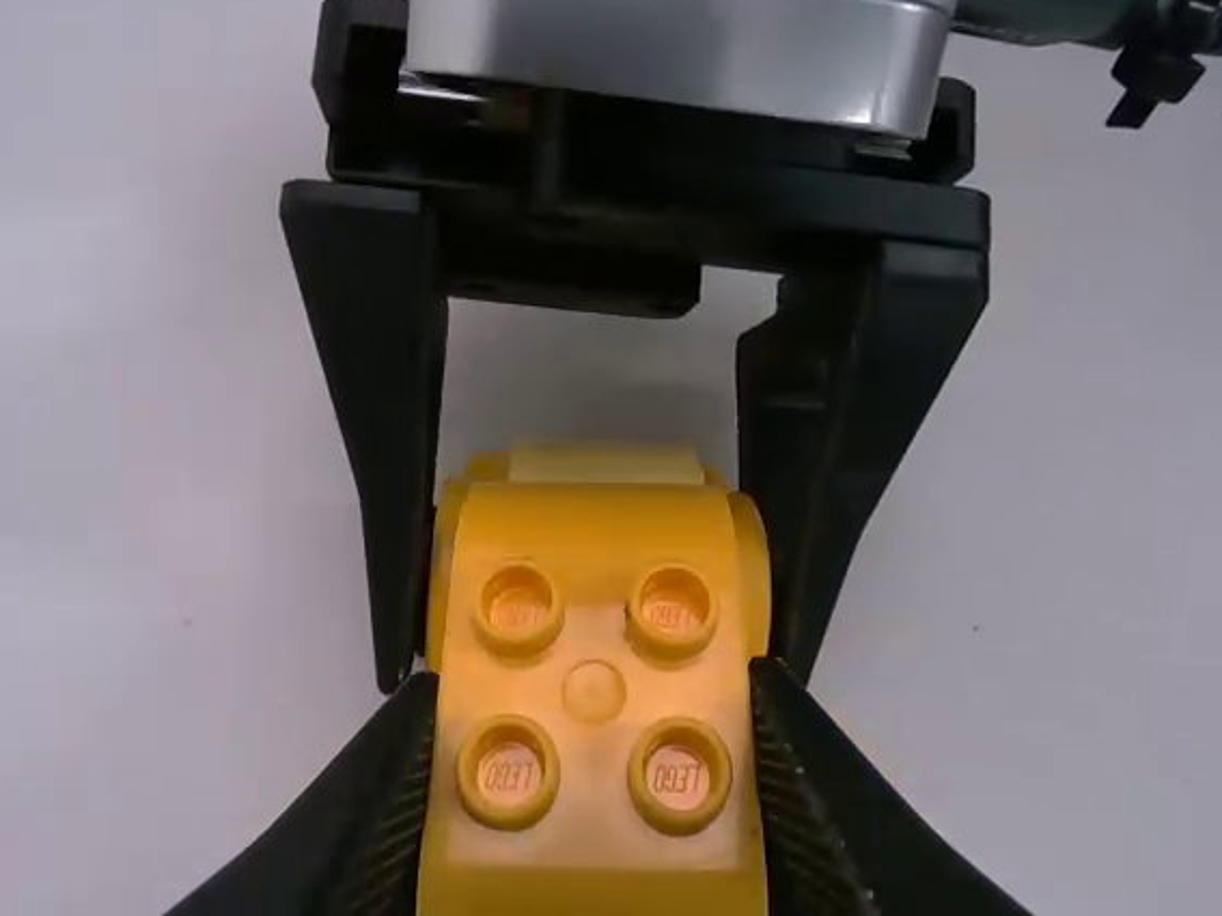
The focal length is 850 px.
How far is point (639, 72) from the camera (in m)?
0.076
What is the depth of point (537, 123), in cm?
11.7
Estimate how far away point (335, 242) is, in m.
0.114
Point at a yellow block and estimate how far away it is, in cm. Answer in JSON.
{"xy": [595, 830], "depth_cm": 7.8}
